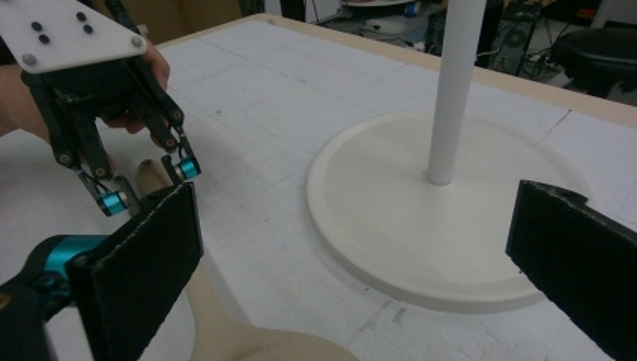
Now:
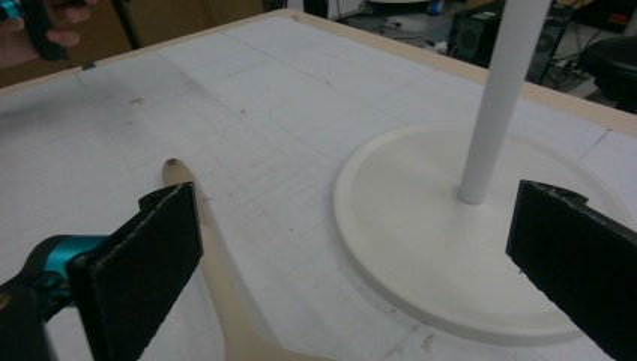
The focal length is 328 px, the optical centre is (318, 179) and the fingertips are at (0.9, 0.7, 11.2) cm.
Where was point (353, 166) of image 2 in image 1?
[326, 156]
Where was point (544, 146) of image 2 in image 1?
[510, 128]
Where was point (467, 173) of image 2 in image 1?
[433, 156]
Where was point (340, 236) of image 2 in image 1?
[314, 223]
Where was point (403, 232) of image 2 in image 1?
[374, 215]
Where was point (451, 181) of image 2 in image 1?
[420, 165]
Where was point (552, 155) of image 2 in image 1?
[517, 136]
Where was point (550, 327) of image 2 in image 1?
[514, 292]
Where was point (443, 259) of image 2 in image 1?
[413, 238]
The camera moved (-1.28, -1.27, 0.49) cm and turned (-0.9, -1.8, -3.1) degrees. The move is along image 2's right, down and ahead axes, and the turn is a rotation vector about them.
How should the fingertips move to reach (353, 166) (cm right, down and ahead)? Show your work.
In image 1: (326, 156)
Lens distortion: small
Without the rotation = (326, 156) rotated by (0.9, 1.8, 3.1) degrees = (338, 152)
Parallax in x = 338 − 353 = -15 px
Pixels from centre = 338 − 318 = 20 px
Depth = (focal length × move right − pixels from centre × move ahead) ÷ parallax = (328 × (-1.28) − 20 × 0.49) ÷ (-15) = (-419.84 − 9.8) ÷ (-15) = -429.64 ÷ (-15) = 28.6 cm
Right of the camera = (x − centre x) × depth ÷ focal length = (353 − 318) × 28.6 ÷ 328 = 3.1 cm
Down from the camera = (y − centre y) × depth ÷ focal length = (166 − 179) × 28.6 ÷ 328 = -1.1 cm
Offset = (right, down, depth) − fingertips = (3.1, -1.1, 28.6) − (0.9, 0.7, 11.2) = (2.2, -1.8, 17.4) cm
Between the fingers? no
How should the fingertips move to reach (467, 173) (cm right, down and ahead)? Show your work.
In image 1: (433, 156)
Lens distortion: small
Without the rotation = (433, 156) rotated by (0.9, 1.8, 3.1) degrees = (446, 157)
Parallax in x = 446 − 467 = -21 px
Pixels from centre = 446 − 318 = 128 px
Depth = (focal length × move right − pixels from centre × move ahead) ÷ parallax = (328 × (-1.28) − 128 × 0.49) ÷ (-21) = (-419.84 − 62.72) ÷ (-21) = -482.56 ÷ (-21) = 23.0 cm
Right of the camera ≈ 10.6 cm
Down from the camera ≈ -0.4 cm
Offset = (right, down, depth) − fingertips = (10.6, -0.4, 23.0) − (0.9, 0.7, 11.2) = (9.7, -1.1, 11.8) cm
Between the fingers? no
